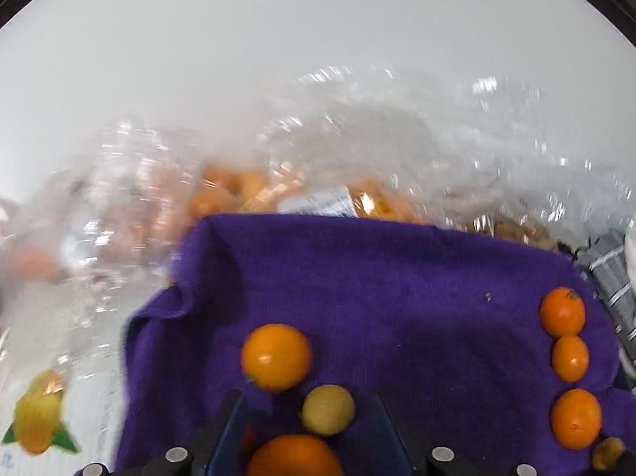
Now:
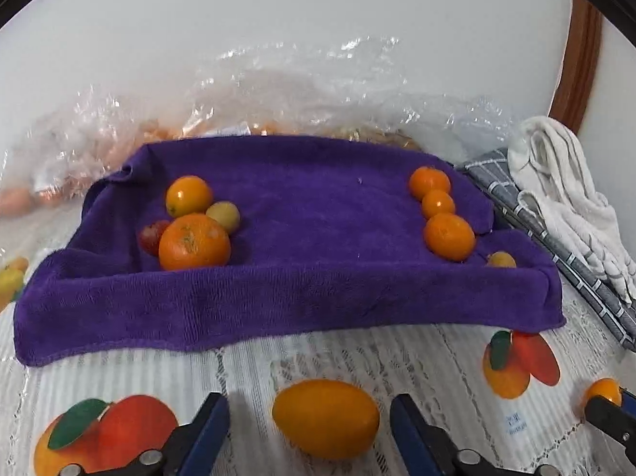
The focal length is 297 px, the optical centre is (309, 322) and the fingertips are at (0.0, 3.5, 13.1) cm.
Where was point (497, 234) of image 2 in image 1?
[615, 394]
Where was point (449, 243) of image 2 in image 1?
[577, 439]
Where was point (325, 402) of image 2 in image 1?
out of view
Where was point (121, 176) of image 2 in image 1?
[172, 310]
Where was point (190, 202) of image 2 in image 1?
[280, 374]
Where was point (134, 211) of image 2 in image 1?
[196, 358]
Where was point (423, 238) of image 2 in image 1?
[551, 421]
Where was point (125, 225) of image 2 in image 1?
[185, 390]
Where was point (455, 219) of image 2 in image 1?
[588, 403]
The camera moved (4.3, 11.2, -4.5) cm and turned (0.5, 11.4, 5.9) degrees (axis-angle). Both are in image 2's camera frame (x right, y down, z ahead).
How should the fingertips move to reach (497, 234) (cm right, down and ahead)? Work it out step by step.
Match in image 1: (615, 394)
Lens distortion: too large to triangulate
Depth ≈ 21.9 cm
Right of the camera ≈ 16.8 cm
Down from the camera ≈ -7.8 cm
Offset = (right, down, depth) - fingertips = (16.8, -7.8, 21.9) - (0.0, 3.5, 13.1) = (16.8, -11.3, 8.8) cm
Between the fingers? no
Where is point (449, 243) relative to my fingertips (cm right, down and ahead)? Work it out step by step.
Match in image 1: (577, 439)
Lens distortion: too large to triangulate
Depth ≈ 18.9 cm
Right of the camera ≈ 9.9 cm
Down from the camera ≈ -5.6 cm
Offset = (right, down, depth) - fingertips = (9.9, -5.6, 18.9) - (0.0, 3.5, 13.1) = (9.9, -9.1, 5.8) cm
Between the fingers? no
